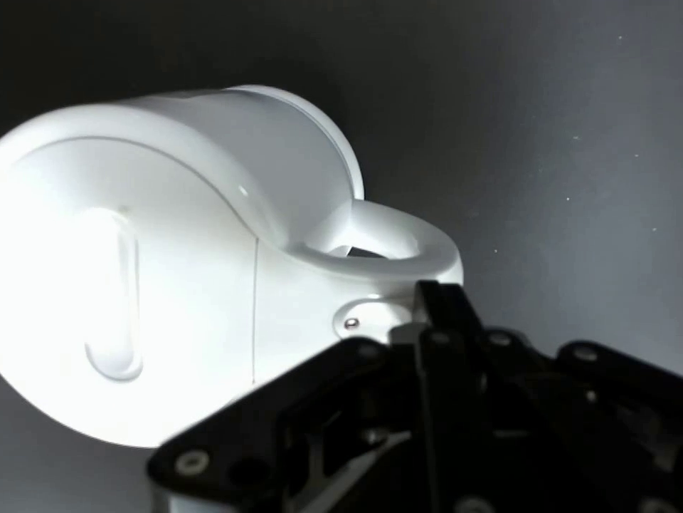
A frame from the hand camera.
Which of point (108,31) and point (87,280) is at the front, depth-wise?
Point (87,280)

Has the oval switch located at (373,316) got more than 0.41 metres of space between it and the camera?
Nope

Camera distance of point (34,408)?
Approx. 0.431 metres

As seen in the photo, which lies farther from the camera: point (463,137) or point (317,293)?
Point (463,137)

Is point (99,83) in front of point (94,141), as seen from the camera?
Nope

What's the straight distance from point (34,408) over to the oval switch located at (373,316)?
Approx. 0.385 metres

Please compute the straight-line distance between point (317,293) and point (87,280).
Approx. 0.080 metres

